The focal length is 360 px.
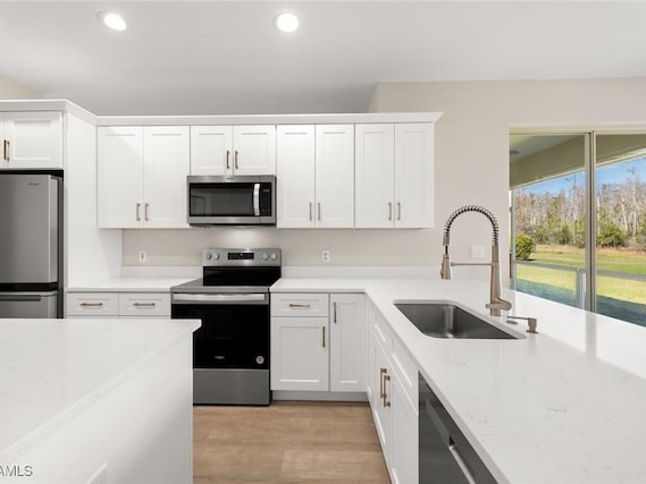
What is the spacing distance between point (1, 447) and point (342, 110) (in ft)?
12.1

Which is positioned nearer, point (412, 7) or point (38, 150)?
point (412, 7)

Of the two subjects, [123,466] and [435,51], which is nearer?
[123,466]

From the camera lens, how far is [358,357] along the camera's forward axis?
8.92ft

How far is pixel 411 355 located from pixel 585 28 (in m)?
2.72

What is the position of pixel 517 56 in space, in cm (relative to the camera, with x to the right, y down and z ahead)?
(151, -145, 282)

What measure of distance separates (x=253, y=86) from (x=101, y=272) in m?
2.09

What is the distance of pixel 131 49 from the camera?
2602 mm

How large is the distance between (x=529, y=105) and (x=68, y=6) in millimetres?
3551

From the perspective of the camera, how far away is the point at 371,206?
3.03m

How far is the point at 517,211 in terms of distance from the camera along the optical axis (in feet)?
12.4

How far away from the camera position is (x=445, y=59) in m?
2.83

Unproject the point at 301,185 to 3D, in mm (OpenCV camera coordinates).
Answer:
(-185, -482, 3046)

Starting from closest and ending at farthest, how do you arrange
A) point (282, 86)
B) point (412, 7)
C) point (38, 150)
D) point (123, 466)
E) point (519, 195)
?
point (123, 466)
point (412, 7)
point (38, 150)
point (282, 86)
point (519, 195)

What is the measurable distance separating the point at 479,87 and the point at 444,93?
1.03ft

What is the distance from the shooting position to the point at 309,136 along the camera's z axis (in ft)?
9.93

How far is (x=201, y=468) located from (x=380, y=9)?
9.41 feet

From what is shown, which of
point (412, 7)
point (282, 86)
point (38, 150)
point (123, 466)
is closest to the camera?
point (123, 466)

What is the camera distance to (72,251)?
2.69m

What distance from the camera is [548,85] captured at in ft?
10.6

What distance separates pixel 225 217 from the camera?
2.97 metres

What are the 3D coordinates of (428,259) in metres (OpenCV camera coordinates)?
(0.96, 0.15, 3.30)
